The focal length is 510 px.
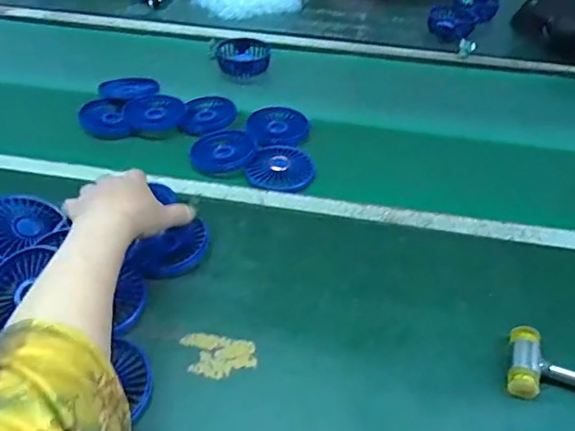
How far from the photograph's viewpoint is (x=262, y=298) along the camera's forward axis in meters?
0.500

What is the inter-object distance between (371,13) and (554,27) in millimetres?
324

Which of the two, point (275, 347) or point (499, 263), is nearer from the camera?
point (275, 347)

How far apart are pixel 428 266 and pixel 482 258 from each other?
5.9 cm

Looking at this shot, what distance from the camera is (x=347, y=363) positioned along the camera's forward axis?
45.3 centimetres

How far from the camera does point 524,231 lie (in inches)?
22.62

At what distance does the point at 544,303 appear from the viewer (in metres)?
0.512

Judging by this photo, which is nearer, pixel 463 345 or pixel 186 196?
pixel 463 345

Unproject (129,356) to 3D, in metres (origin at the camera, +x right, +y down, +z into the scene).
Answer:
(-0.136, 0.122, 0.444)

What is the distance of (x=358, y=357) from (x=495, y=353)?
4.92 inches

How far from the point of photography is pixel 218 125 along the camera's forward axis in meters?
0.709

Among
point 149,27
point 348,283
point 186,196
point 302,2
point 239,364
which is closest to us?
point 239,364

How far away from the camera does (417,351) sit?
1.539 ft

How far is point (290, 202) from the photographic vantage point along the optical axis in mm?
601

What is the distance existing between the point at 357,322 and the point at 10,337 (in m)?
0.294

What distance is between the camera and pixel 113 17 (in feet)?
3.075

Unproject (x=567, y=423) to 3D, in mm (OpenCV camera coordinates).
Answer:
(225, 168, 415)

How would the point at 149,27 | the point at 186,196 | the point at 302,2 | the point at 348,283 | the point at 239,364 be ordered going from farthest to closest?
the point at 302,2, the point at 149,27, the point at 186,196, the point at 348,283, the point at 239,364

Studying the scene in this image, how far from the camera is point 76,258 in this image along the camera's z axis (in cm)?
36.6

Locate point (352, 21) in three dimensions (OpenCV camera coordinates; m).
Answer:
(0.122, -0.367, 0.972)

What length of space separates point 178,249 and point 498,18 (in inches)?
31.56

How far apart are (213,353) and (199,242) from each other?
123mm

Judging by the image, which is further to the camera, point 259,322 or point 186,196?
point 186,196
